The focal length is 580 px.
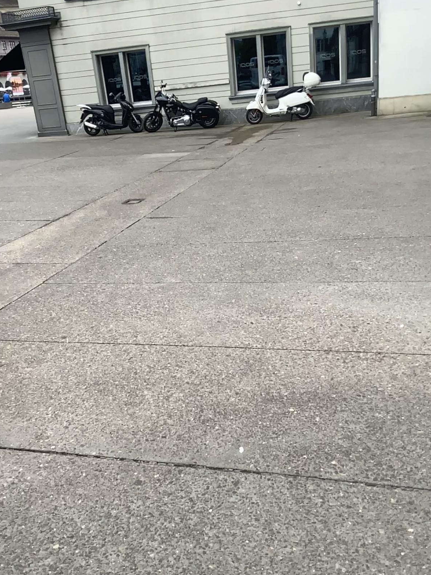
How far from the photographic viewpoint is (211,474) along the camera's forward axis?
2383 millimetres

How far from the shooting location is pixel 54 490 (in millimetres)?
2396

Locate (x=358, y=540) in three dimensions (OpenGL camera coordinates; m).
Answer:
(0.49, -0.86, -1.97)

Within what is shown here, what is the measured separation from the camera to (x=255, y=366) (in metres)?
3.20

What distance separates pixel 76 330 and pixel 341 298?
1.84m

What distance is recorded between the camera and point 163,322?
3.91m

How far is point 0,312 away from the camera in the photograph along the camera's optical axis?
443 centimetres

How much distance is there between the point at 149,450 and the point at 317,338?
1.31m

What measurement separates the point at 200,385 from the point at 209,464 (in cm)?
66

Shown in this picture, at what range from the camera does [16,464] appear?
102 inches

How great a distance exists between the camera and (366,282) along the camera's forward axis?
421 cm

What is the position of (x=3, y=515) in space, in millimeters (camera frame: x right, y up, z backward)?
(-854, -916, -2296)

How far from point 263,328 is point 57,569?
6.56 feet

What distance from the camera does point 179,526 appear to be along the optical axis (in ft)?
6.99

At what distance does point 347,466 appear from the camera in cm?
234

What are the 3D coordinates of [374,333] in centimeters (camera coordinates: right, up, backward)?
(94, -27, -342)

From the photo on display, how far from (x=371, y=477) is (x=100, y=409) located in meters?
1.39
